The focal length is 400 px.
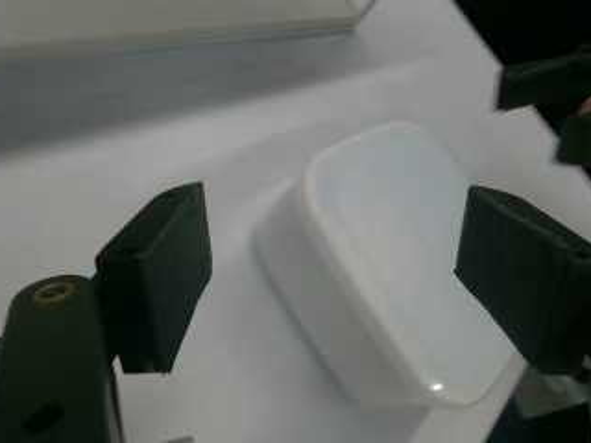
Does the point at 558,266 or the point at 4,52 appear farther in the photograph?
the point at 4,52

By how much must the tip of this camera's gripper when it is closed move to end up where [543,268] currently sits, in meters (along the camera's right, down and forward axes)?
(0.041, 0.014, -0.030)

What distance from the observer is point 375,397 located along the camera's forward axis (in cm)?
18.6

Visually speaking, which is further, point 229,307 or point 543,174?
point 543,174

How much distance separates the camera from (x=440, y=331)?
0.531 ft

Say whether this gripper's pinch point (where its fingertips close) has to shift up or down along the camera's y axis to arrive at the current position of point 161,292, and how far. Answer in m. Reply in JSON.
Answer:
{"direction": "down", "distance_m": 0.019}

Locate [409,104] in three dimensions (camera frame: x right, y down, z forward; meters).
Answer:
(0.100, -0.103, 0.348)

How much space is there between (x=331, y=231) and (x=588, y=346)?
94mm

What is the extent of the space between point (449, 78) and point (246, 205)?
30.0 cm

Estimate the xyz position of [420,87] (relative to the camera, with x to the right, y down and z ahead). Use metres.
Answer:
(0.117, -0.125, 0.370)

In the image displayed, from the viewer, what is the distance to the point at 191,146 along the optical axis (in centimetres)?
22.2

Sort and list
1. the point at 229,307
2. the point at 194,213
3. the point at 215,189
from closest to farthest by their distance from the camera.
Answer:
the point at 194,213 < the point at 229,307 < the point at 215,189

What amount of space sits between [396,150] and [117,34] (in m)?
0.157

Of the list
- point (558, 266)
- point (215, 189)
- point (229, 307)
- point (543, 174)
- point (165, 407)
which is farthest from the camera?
point (543, 174)

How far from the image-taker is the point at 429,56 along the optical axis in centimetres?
40.8

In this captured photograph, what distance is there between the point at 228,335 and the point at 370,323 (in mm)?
70

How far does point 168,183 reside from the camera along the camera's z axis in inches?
8.10

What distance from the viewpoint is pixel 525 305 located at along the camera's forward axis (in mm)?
83

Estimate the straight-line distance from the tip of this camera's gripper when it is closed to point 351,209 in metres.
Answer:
0.060

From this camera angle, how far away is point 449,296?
173 millimetres

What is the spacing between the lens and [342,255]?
0.506 feet

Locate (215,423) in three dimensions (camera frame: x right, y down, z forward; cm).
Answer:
(-3.4, 8.5, 16.9)

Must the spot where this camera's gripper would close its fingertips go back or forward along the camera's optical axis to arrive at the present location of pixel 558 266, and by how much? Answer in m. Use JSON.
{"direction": "back", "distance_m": 0.034}

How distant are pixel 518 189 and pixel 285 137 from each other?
0.843ft

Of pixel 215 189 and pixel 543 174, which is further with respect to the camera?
pixel 543 174

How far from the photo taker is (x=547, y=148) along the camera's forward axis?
0.470 meters
